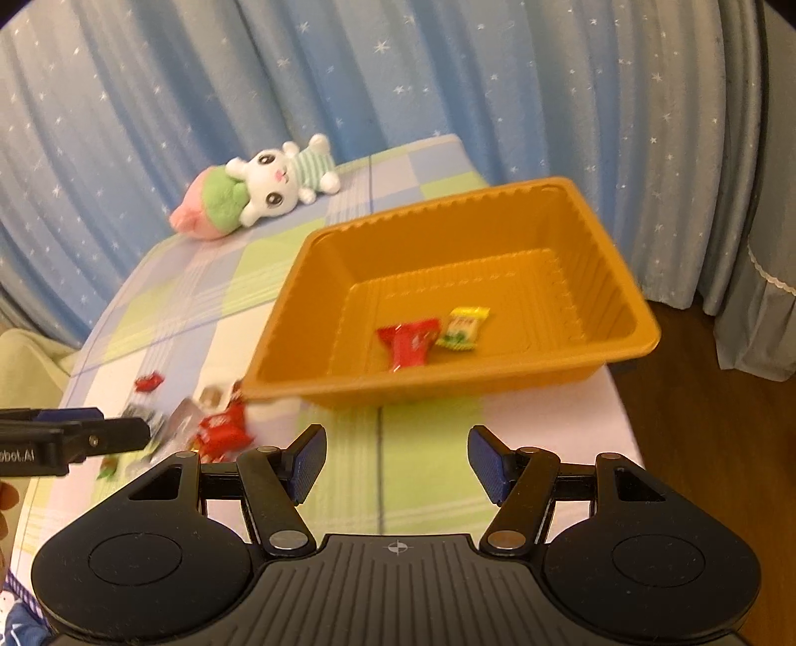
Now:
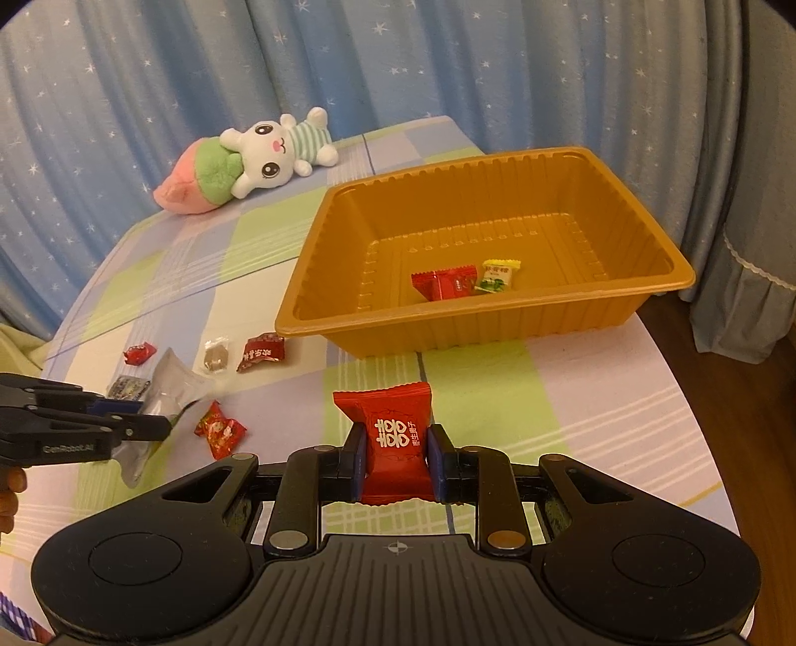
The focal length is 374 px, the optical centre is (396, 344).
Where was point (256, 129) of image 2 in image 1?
[260, 159]
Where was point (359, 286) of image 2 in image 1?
[336, 331]
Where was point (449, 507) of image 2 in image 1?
hidden
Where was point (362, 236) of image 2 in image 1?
[341, 280]
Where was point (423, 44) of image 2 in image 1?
[425, 61]
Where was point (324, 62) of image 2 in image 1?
[330, 83]
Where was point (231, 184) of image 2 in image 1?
[238, 213]
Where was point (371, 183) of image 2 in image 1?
[348, 228]
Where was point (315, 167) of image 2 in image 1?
[318, 194]
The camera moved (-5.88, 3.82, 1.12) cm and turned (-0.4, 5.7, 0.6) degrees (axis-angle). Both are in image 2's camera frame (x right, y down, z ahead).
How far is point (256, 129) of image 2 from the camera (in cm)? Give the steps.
Same point in image 1: (260, 159)
Lens distortion: too large to triangulate
Depth by eye ≈ 50.3 cm
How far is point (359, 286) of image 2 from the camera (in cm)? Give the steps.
Same point in image 1: (336, 331)
Lens distortion: small
Without the rotation = (336, 331) rotated by (0.4, -5.7, -0.6) degrees = (297, 329)
Parallax in x = 297 - 359 = -62 px
Pixels from centre = 297 - 396 = -99 px
Depth = (focal length · move right - pixels from centre · move ahead) / parallax = (374 · (-5.88) - (-99) · 1.12) / (-62) = (-2199.12 - (-110.88)) / (-62) = -2088.24 / (-62) = 33.7 cm
